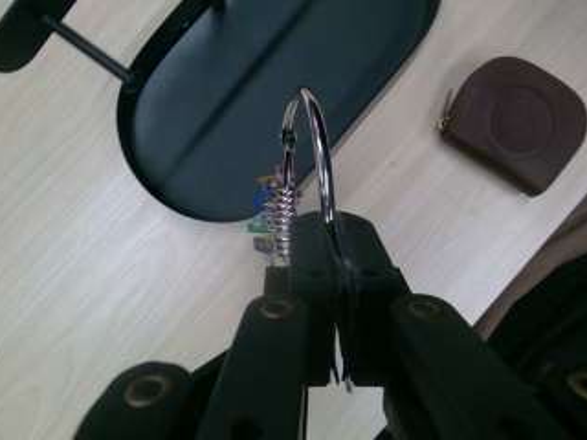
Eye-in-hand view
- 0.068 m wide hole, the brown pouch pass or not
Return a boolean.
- false
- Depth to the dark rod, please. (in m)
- 0.143 m
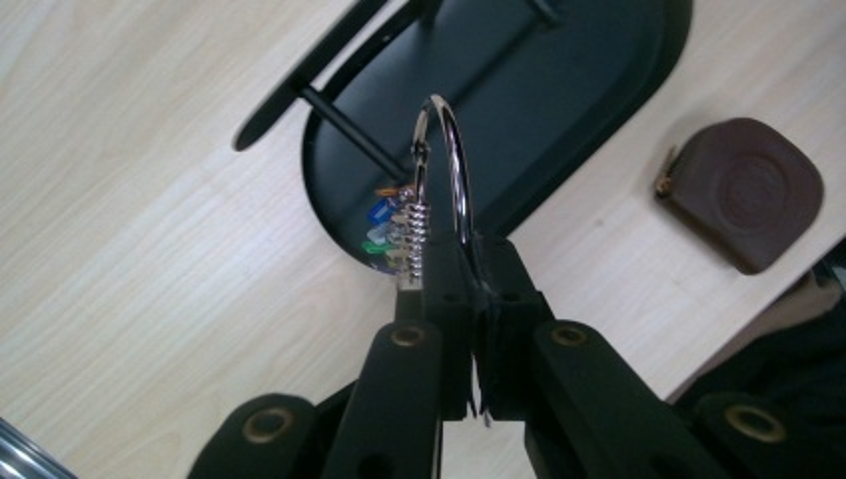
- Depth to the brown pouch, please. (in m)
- 0.305 m
